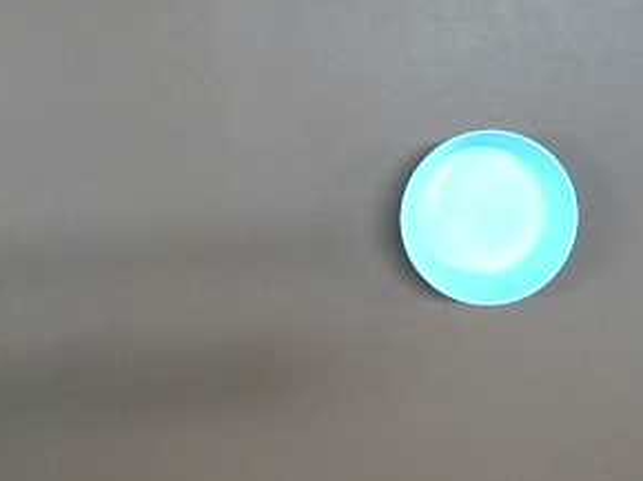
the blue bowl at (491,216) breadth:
5 in
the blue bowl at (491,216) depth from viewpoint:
24 in
